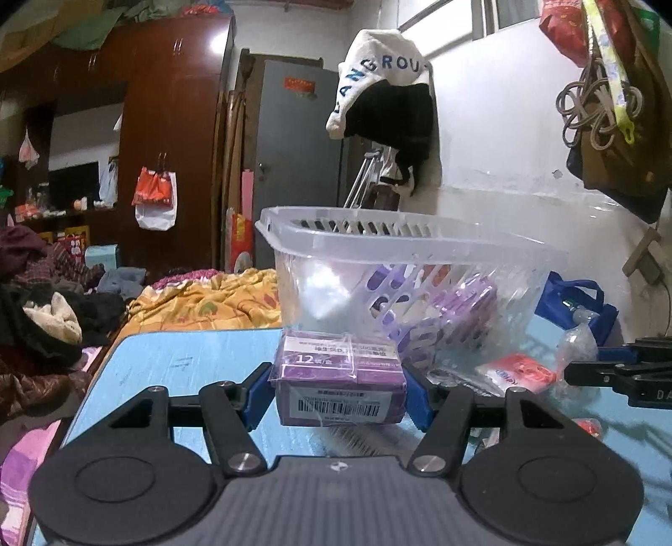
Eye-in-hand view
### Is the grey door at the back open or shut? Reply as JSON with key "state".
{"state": "shut"}

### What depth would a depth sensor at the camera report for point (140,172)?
about 1.859m

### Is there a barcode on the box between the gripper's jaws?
Yes, on a white label.

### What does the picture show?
A black gripper holds a small purple box in front of a white plastic basket on a blue table, in a cluttered room with piles of clothes, hanging bags and a dark brown wardrobe.

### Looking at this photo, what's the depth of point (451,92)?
about 1.089m

